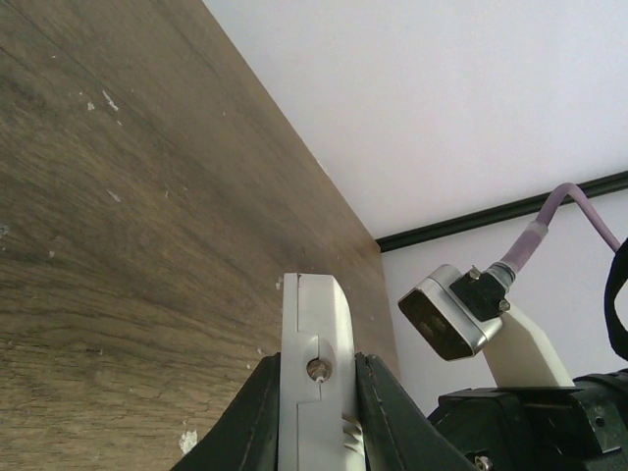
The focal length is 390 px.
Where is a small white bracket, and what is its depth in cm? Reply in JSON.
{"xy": [319, 427], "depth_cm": 7.3}
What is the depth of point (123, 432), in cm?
20.5
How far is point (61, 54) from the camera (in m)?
0.23
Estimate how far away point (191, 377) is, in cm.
26.2
